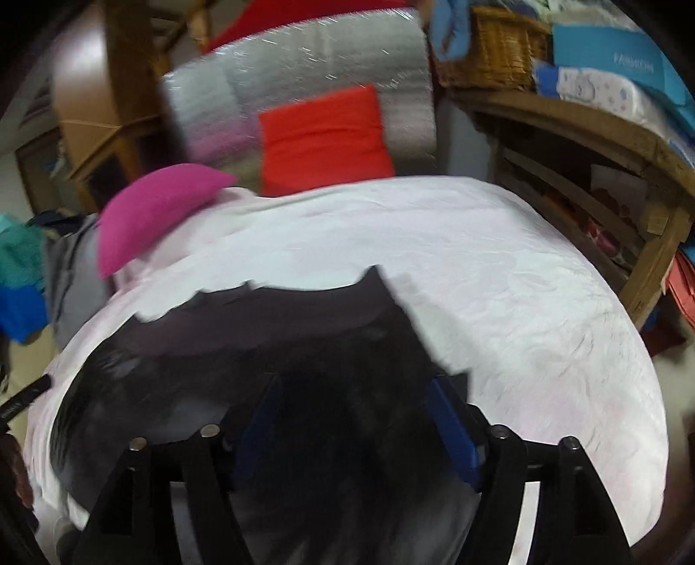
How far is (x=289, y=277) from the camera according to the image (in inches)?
15.11

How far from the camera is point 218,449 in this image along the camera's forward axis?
0.217 ft

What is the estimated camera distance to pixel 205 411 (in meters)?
0.201

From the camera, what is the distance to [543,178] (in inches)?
23.97

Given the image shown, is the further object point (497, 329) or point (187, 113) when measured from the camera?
point (187, 113)

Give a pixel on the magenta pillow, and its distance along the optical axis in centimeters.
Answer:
(151, 209), 43.4 centimeters

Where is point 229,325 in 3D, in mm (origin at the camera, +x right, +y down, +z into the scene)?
(-149, 24, 305)

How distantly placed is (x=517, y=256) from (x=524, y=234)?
8.0cm

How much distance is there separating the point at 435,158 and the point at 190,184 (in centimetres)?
79.7

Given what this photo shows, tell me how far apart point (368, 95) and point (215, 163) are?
671 millimetres

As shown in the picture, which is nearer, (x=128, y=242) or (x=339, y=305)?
(x=339, y=305)

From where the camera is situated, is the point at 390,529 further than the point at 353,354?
No

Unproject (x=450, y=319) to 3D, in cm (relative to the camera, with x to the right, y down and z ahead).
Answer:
(11.1, 1.5, 28.3)

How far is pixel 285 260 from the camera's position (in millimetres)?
420

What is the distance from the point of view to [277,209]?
23.21 inches

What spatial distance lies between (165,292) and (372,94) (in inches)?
32.20

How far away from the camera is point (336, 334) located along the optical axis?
258mm

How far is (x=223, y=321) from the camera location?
31.3cm
